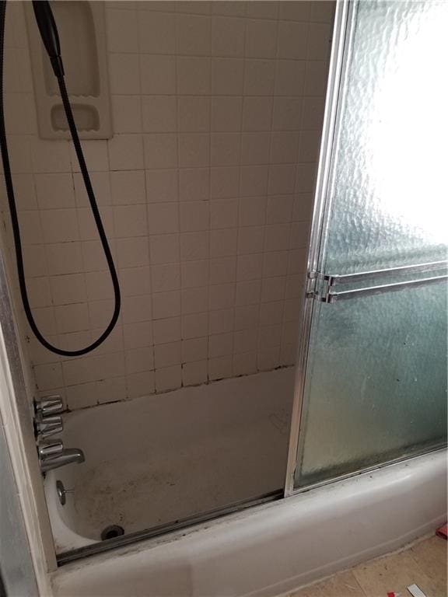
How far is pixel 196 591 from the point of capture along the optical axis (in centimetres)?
121

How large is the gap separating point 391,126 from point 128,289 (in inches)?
38.9

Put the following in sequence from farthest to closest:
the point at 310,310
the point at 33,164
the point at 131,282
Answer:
the point at 131,282, the point at 33,164, the point at 310,310

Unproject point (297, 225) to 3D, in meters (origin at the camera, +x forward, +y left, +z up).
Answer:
(1.77, -0.29, 0.29)

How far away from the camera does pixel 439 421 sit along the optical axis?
1.50 meters

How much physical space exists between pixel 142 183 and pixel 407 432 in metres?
1.18

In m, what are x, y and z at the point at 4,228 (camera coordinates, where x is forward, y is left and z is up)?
(1.35, 0.65, 0.21)

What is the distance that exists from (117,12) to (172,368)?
1206mm

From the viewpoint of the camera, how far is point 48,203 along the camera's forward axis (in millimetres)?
1401

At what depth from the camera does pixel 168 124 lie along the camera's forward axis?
145 cm

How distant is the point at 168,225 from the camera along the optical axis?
5.15ft

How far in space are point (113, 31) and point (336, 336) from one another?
3.48ft

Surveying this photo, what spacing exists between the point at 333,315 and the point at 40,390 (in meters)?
1.07

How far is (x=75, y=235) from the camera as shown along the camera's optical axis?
1465 millimetres

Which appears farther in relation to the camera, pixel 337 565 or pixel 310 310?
pixel 337 565

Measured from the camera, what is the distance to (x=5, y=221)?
53.4 inches

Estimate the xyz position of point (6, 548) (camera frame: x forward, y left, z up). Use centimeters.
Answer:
(53, 25, -29)

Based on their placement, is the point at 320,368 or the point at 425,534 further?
the point at 425,534

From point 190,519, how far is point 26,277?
0.89 metres

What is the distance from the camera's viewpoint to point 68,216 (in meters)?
1.44

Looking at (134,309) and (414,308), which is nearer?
(414,308)

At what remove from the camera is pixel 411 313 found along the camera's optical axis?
4.15 feet

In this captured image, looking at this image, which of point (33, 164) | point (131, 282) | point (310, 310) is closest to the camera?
point (310, 310)
